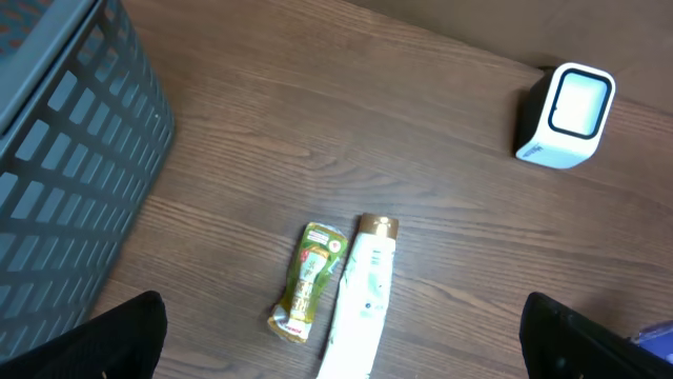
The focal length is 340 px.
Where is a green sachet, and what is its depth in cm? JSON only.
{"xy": [307, 278], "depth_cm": 38.4}
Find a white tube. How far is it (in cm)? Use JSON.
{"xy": [360, 295], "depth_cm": 40.8}
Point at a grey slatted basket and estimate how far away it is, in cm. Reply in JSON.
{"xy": [63, 158], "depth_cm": 24.1}
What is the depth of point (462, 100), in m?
0.519
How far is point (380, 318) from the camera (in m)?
0.402
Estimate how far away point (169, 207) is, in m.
0.435
